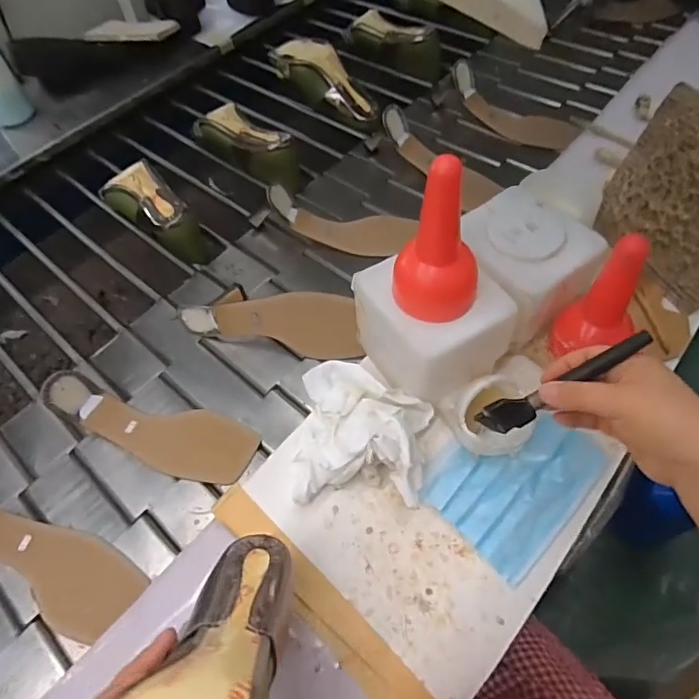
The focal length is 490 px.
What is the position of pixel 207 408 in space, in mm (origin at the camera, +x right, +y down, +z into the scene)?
(-166, 68, 572)

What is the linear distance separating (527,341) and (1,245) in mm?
874

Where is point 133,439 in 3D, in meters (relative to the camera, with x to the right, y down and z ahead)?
(-0.241, 0.101, 0.548)

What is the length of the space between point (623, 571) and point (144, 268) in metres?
1.14

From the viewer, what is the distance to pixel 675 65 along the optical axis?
70.7cm

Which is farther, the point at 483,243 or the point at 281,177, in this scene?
the point at 281,177

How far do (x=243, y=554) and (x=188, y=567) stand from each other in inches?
4.15

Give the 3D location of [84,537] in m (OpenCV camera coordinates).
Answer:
(-0.272, 0.193, 0.503)

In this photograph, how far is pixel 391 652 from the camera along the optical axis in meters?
0.38

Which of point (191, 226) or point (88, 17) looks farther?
point (88, 17)

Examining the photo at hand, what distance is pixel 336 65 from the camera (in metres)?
0.83

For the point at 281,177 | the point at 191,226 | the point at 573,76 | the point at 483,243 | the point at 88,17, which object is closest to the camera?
the point at 483,243

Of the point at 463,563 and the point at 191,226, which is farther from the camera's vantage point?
the point at 191,226

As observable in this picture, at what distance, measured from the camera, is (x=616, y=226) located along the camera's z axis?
57.0 centimetres

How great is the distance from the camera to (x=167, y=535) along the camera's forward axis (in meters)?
0.50

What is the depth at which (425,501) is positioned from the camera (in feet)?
1.43

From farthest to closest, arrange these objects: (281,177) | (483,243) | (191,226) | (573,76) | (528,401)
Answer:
(573,76), (281,177), (191,226), (483,243), (528,401)

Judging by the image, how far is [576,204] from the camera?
1.959ft

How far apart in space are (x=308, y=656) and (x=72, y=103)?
3.327ft

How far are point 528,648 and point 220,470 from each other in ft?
1.25

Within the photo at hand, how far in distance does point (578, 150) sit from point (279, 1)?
0.77 m

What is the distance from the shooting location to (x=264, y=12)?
102.9cm

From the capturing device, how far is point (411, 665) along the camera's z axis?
1.241 feet
